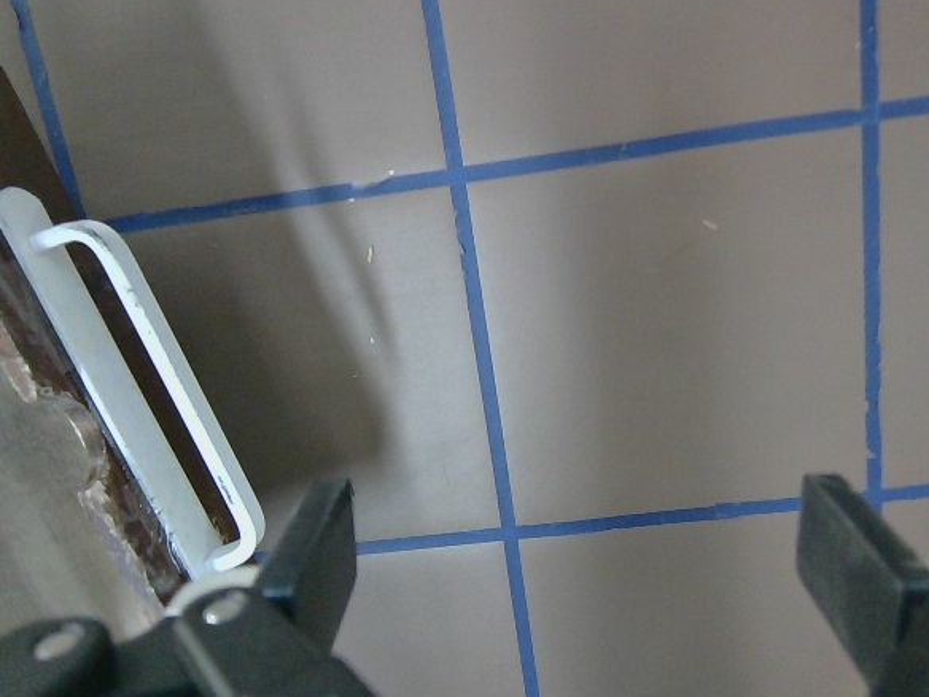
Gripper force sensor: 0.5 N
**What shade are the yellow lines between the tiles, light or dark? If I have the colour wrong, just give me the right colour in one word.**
Blue

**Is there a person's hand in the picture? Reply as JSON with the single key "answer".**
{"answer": "no"}

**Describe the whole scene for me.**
The camera looks down at a plain surface of large tiles separated by a grid of lines. At the left edge is a brown object with a pale handle attached to it, casting a soft shadow. Two dark gripper fingers show at the lower left and lower right.

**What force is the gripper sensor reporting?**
The gripper sensor is reporting 0.5 N.

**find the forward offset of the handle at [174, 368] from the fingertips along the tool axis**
That'd be 14.6 cm.

